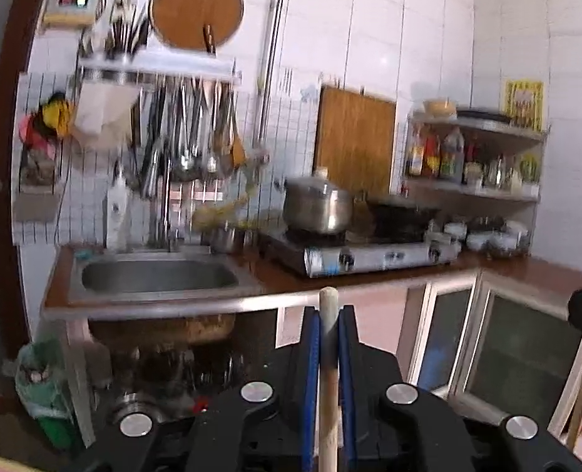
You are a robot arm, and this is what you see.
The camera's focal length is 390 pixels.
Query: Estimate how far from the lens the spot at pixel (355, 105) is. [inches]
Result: 65.2 inches
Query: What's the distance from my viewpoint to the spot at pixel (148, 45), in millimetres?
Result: 1193 millimetres
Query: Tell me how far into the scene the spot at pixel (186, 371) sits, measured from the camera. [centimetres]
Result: 128.0 centimetres
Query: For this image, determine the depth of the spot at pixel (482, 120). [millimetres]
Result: 1643 millimetres
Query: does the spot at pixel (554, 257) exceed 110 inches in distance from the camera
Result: No
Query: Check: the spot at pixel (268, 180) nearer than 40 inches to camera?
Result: No
